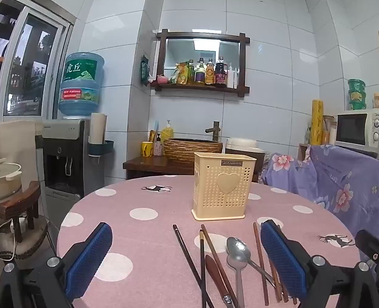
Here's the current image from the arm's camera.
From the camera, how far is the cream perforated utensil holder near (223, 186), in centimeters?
41 cm
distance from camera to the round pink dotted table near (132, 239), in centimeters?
31 cm
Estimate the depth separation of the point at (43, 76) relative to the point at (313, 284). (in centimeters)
79 cm
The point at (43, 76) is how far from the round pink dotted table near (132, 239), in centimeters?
119 cm
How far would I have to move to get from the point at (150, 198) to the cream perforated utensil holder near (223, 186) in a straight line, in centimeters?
23 cm
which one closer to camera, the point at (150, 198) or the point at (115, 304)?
The point at (115, 304)
